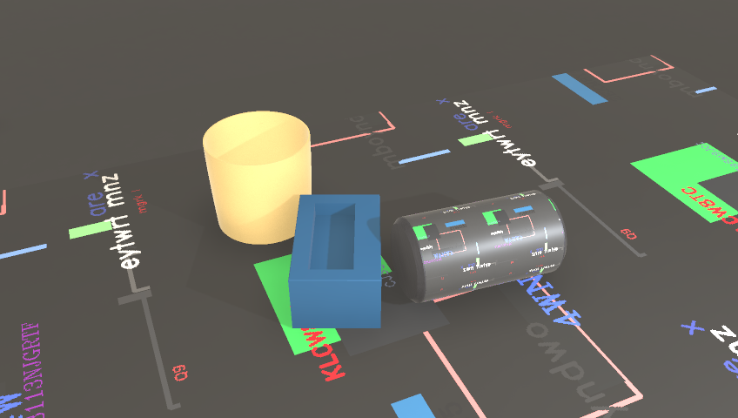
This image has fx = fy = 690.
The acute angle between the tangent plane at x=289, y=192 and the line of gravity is 2°.
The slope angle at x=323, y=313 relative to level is 90°.
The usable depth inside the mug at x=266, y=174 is 7.9 cm.
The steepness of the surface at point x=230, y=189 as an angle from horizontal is 89°.
